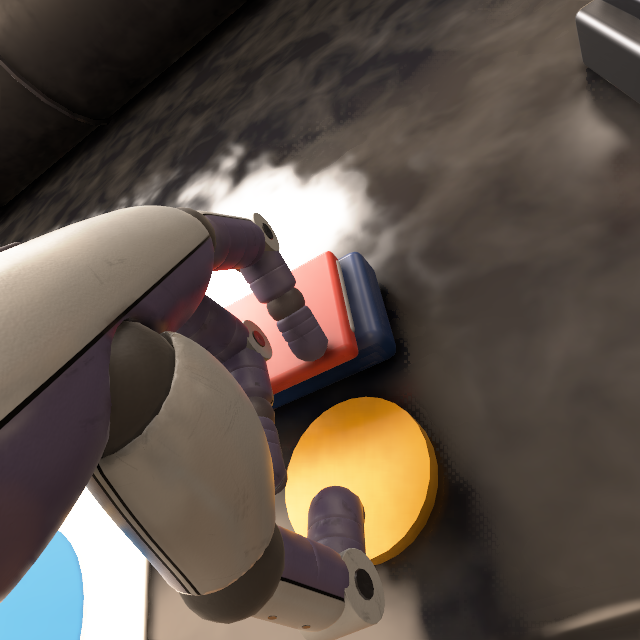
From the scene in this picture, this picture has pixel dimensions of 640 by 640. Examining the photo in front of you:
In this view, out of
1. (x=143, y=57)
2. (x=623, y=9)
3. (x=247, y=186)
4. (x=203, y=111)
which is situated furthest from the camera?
(x=143, y=57)

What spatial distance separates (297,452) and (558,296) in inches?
4.89

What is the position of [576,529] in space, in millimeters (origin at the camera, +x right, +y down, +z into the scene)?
(77, 63, 143)

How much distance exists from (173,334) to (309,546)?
0.065 metres

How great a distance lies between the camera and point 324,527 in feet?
0.449

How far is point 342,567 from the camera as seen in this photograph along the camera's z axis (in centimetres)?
12.1

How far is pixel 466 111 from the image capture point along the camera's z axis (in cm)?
28.0

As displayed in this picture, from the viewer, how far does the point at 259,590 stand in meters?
0.099

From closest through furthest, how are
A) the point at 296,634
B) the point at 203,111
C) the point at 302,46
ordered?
the point at 296,634 → the point at 302,46 → the point at 203,111

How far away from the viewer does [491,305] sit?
0.659ft

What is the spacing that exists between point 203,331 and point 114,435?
0.085 meters

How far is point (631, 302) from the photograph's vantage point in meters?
0.170

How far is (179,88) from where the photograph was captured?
656 millimetres

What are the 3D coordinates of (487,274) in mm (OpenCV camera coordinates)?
(74, -20, 210)

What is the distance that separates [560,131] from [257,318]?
0.173 metres

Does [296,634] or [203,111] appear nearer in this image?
[296,634]

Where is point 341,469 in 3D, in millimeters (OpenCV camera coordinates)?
(9, 59, 189)

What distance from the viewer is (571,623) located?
13.3 cm

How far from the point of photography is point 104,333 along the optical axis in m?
0.075

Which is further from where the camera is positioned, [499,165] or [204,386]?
[499,165]

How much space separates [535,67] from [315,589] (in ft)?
0.936

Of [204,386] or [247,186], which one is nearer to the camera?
[204,386]

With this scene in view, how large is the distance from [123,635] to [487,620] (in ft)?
0.526
